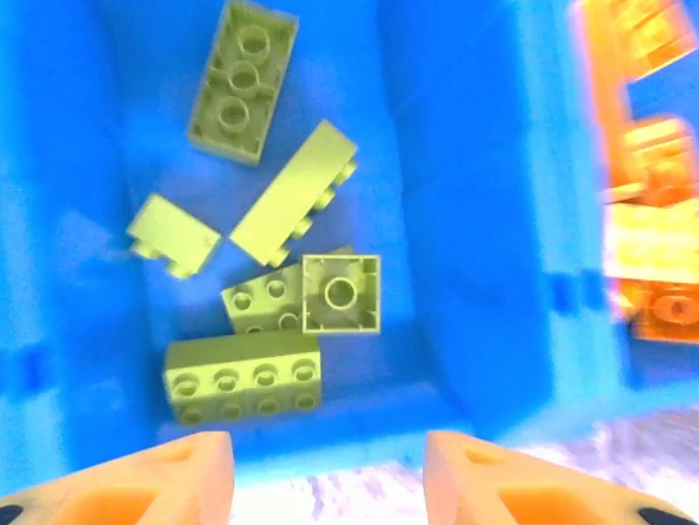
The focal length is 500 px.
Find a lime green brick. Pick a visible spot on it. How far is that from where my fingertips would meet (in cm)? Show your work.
Where the fingertips would meet: at (328, 459), depth ≈ 9.3 cm
Lime green brick: at (247, 62), depth ≈ 21.5 cm
Forward = object depth − fingertip depth = 21.5 − 9.3 = 12.2 cm
Right of the fingertips ≈ -3.3 cm
Down from the fingertips ≈ -12.5 cm
Straight-line distance = √(forward² + right² + down²) = √(12.2² + (-3.3)² + (-12.5)²) = 17.8 cm
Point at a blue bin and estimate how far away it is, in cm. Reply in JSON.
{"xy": [54, 72], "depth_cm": 15.0}
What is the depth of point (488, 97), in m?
0.16
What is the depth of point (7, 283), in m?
0.12
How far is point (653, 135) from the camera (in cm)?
24.5
